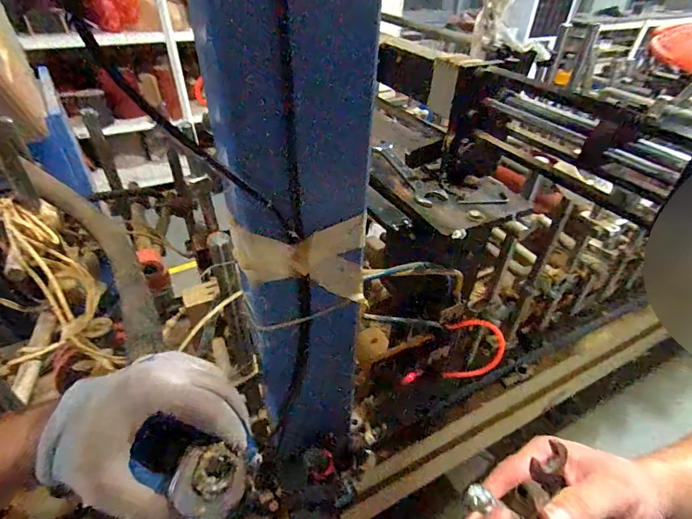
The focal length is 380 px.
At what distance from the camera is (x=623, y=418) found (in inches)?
60.55

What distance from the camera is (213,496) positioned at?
226 mm

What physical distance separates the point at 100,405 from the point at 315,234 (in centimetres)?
19.8

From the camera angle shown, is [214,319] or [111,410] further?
[214,319]

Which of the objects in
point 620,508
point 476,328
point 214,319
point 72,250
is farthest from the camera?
point 476,328

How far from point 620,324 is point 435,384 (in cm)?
83.9

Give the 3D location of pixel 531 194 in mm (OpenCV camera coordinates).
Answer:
(316, -111, 654)

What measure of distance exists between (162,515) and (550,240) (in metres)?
0.826

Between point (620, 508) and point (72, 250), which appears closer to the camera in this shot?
point (620, 508)

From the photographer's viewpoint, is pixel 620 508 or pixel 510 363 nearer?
pixel 620 508

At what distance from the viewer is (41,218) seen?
1.906 ft

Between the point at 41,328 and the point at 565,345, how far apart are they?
3.970 feet

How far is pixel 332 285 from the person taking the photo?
0.391 meters

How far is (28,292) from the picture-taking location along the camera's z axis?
0.690 m

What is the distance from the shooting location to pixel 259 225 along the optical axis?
0.321 metres

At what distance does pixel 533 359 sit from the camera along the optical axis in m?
1.098

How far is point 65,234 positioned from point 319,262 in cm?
56.3

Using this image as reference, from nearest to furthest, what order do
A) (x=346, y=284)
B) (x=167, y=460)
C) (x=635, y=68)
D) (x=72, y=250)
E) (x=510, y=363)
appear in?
(x=167, y=460)
(x=346, y=284)
(x=72, y=250)
(x=510, y=363)
(x=635, y=68)

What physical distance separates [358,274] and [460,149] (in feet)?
0.846

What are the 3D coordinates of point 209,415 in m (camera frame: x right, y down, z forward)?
(-0.084, 0.096, 0.235)

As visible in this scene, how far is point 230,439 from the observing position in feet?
0.796

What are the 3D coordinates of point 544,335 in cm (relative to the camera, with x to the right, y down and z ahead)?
(56.5, 21.6, 109.2)

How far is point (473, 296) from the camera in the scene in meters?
0.784
